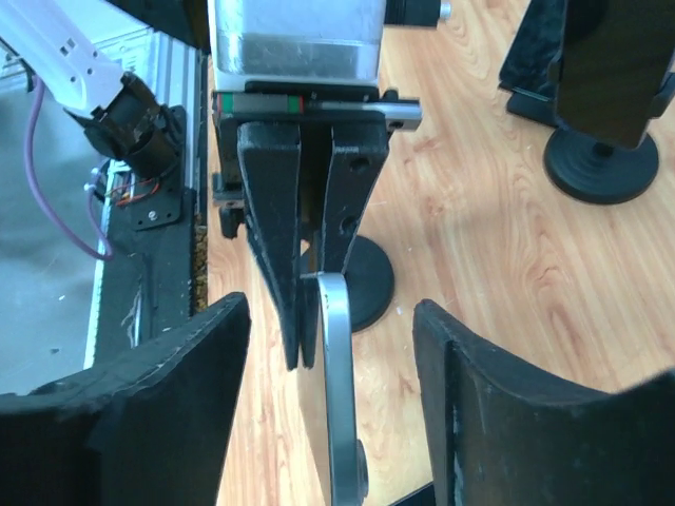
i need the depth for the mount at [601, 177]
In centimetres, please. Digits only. 46.1
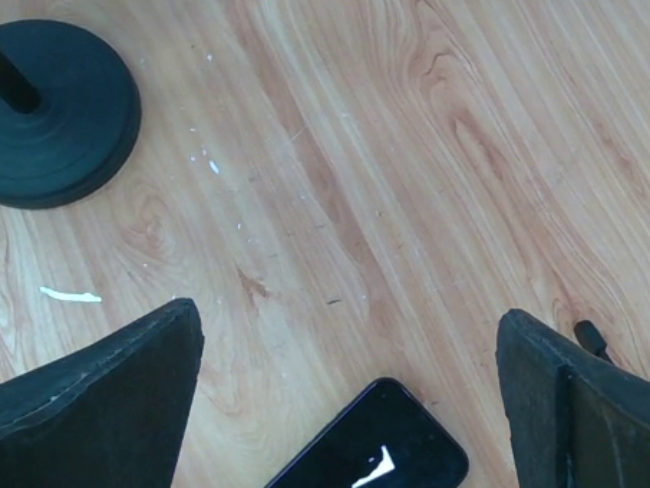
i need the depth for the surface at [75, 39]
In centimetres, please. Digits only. 36.8
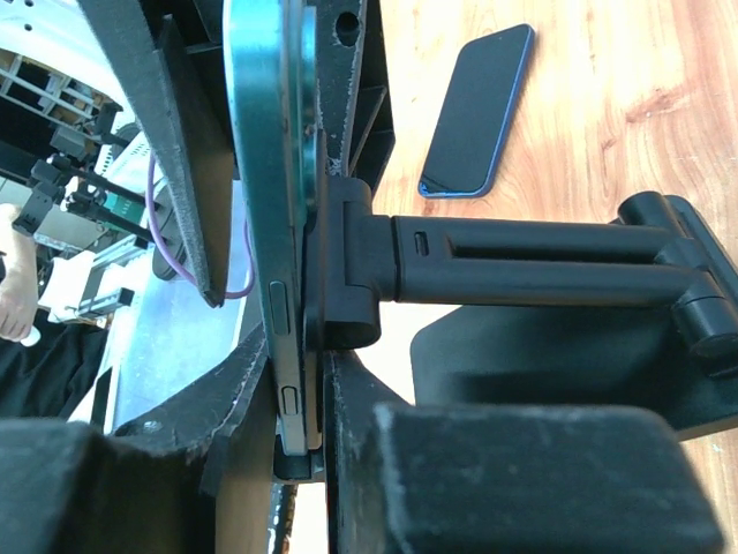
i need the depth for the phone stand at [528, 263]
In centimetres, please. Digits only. 12.5
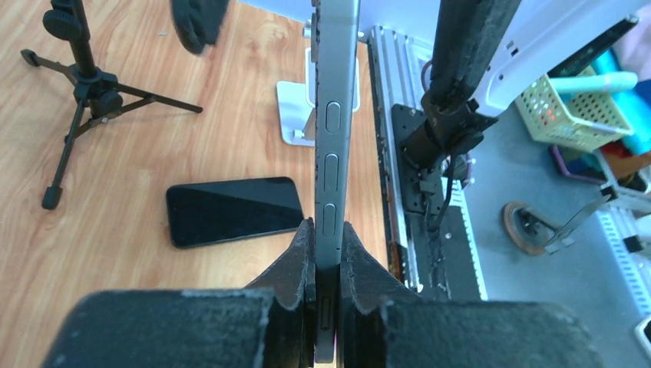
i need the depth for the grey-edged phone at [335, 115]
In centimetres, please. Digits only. 7.4
